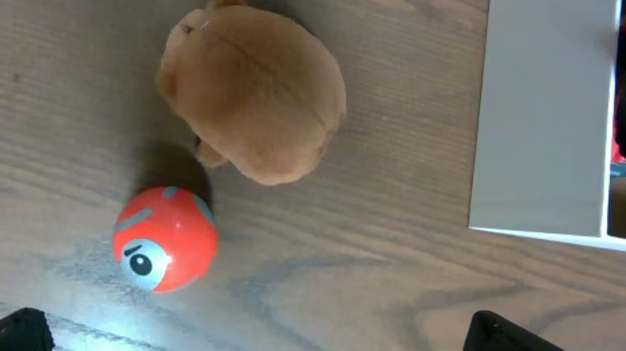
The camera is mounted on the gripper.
### If this image loads line by line from the bottom up, which of the brown plush toy or the orange ball appears on screen first?
The orange ball.

### Using only one horizontal arrow key, which one, left or right, walks a crosshair from the brown plush toy onto the eye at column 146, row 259?
Left.

### Moving the eye away from the photo's centre by pushing: which side is the pusher on, right or left?
Right.

### Fill the blank with left or right so the sentence is correct for the camera view: 'The gripper is not to the ___ of the orange ball.'
Left.

